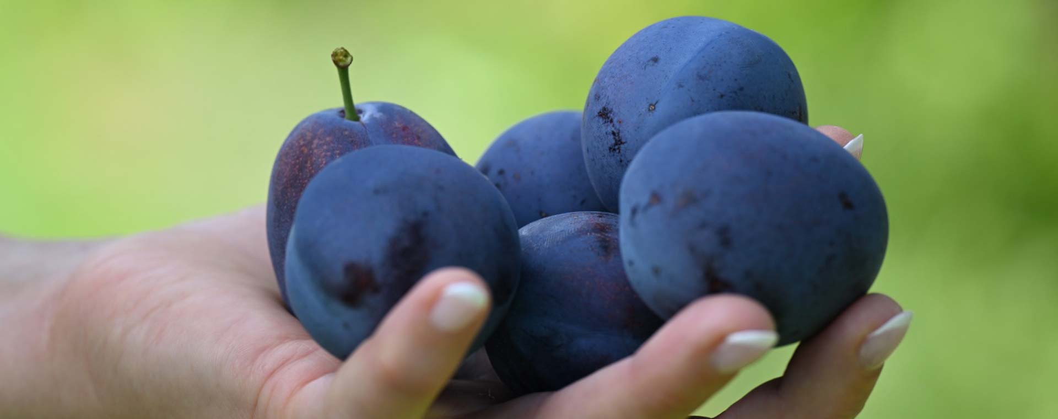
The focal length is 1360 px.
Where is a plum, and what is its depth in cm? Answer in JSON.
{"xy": [751, 219], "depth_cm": 20.3}
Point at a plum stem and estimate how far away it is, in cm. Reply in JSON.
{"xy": [344, 78], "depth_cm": 26.9}
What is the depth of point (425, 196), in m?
0.214
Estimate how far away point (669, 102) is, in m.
0.242
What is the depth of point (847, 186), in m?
0.211
